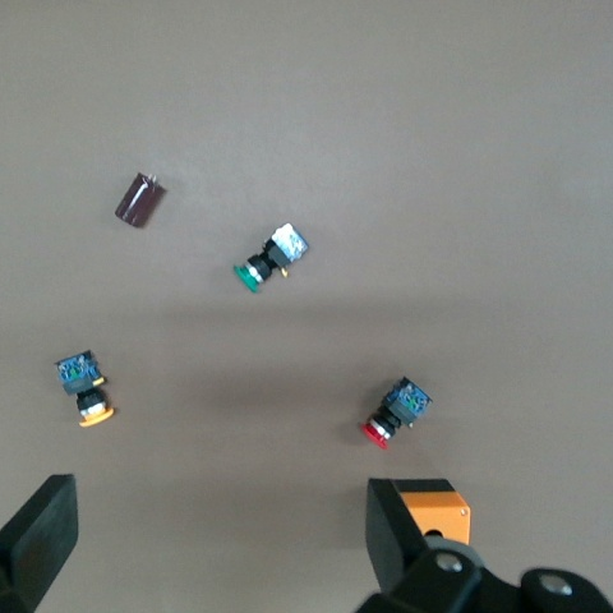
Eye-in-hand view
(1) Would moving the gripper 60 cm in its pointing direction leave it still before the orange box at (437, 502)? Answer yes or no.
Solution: No.
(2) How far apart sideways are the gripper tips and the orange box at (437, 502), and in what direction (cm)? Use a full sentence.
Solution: To line the gripper up with the orange box at (437, 502), it needs to move 20.7 cm right.
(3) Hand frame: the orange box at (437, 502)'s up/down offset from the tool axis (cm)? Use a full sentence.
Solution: The TCP, moving up or down in the tool frame to center on the orange box at (437, 502), needs to go 19.2 cm down.
